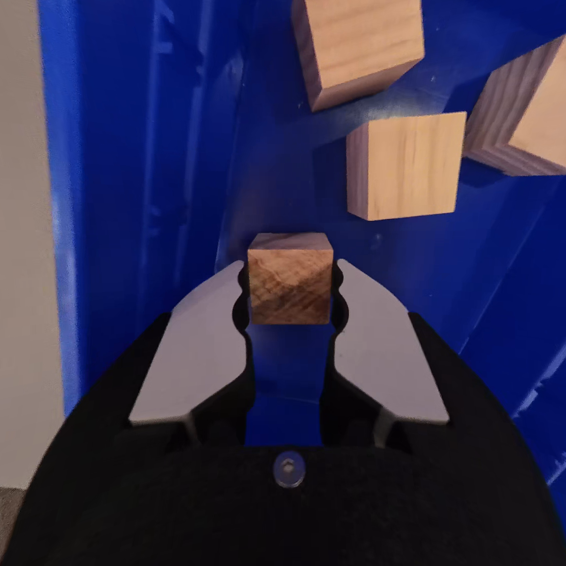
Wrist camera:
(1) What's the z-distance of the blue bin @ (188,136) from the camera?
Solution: Depth: 9.2 centimetres.
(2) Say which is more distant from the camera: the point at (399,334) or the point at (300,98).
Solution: It's the point at (300,98).
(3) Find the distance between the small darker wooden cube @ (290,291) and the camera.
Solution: Somewhere near 12.8 centimetres.
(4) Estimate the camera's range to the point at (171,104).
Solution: 7.8 centimetres or so.
